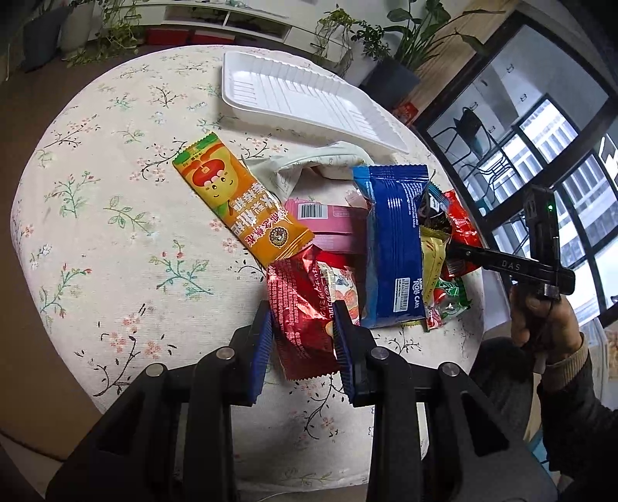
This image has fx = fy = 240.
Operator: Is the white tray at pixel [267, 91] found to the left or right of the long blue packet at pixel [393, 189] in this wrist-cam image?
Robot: left
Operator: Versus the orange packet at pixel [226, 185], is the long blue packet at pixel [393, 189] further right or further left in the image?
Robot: right
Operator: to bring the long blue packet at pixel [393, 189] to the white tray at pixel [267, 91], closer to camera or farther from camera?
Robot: farther
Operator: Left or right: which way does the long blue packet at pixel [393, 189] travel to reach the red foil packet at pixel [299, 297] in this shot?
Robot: left
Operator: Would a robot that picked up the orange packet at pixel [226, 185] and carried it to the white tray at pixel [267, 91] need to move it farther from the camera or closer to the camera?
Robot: farther
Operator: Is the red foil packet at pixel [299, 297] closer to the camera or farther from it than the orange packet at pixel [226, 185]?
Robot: closer
